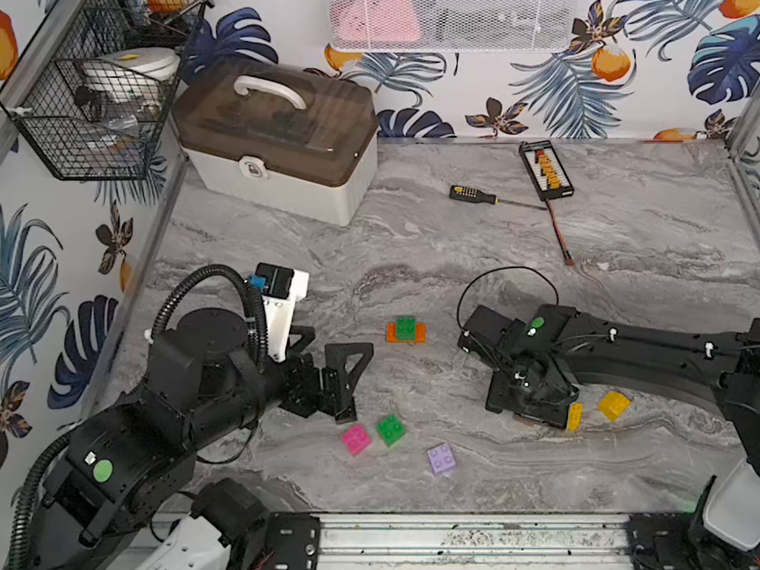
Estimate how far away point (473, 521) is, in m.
0.79
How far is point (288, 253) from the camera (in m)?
1.06
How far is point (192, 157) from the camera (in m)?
1.05
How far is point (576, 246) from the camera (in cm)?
107.1
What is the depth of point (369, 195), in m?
1.14
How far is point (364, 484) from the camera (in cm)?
81.4
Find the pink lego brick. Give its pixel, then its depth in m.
(356, 438), 0.835 m
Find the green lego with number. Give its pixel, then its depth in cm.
(392, 429), 84.6 cm
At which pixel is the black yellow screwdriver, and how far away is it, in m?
(456, 190), 1.119 m
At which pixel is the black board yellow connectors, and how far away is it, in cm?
(542, 161), 118.1 cm
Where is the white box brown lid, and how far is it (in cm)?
(297, 139), 94.2 cm
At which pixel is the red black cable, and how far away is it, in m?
(567, 257), 1.050 m
